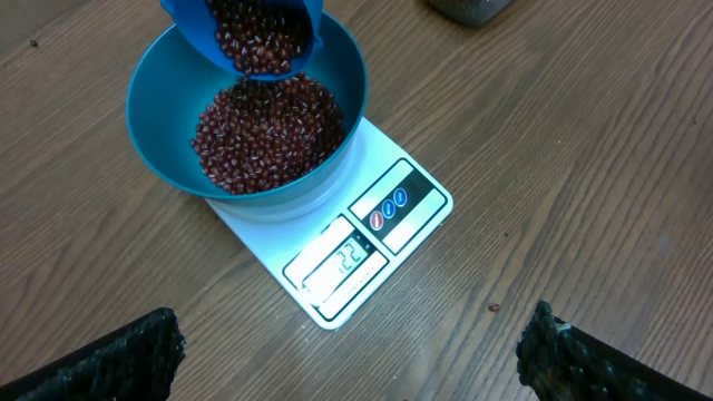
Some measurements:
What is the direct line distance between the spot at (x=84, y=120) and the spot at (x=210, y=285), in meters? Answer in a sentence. The Euclidean distance from the spot at (x=84, y=120) to the spot at (x=210, y=285) measures 0.226 meters.
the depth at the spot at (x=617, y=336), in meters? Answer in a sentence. Seen from the camera, the spot at (x=617, y=336) lies at a depth of 0.280 meters.
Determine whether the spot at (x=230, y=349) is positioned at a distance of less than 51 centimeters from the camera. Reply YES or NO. YES
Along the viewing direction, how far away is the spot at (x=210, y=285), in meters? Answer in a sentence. The spot at (x=210, y=285) sits 0.301 meters from the camera.
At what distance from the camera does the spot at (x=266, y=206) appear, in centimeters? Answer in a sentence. From the lens, the spot at (x=266, y=206) is about 25.6 centimeters away.
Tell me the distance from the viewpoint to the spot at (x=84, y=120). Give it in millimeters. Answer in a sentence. The camera is separated from the spot at (x=84, y=120) by 363 millimeters.
